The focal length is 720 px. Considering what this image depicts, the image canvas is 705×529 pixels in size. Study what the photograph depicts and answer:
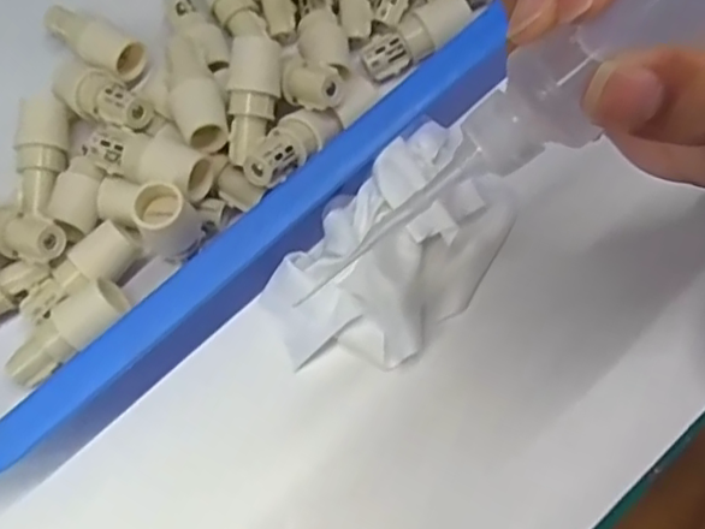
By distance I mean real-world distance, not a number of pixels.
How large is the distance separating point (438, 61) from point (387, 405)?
0.146m

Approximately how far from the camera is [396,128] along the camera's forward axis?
11.94 inches

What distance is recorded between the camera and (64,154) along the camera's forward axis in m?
0.326

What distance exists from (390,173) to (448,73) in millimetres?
48

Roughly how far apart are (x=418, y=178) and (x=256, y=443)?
129 mm

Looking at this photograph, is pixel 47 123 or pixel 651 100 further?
pixel 47 123

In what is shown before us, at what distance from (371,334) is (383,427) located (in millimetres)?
39

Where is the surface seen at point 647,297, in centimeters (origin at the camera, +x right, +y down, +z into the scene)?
(12.9, 1.4, 31.5)

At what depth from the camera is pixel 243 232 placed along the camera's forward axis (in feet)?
0.991

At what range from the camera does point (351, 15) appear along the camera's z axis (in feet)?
1.138

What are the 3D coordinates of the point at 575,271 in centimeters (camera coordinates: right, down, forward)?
(9.7, 0.3, 31.4)

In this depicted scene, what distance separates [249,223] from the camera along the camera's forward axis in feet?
0.995

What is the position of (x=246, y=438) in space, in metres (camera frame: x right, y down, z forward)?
(-0.044, 0.072, 0.300)

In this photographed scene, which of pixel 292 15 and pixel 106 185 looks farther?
pixel 292 15

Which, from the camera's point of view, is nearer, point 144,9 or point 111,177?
point 111,177

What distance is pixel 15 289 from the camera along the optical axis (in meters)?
0.300

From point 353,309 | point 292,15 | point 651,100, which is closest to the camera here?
point 651,100

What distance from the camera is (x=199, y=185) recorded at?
0.993ft

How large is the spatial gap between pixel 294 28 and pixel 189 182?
0.106 m

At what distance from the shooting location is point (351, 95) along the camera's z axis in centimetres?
33.0

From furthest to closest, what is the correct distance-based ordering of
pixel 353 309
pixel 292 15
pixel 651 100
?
pixel 292 15, pixel 353 309, pixel 651 100

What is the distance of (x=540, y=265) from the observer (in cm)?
31.1

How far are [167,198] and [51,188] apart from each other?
0.068m
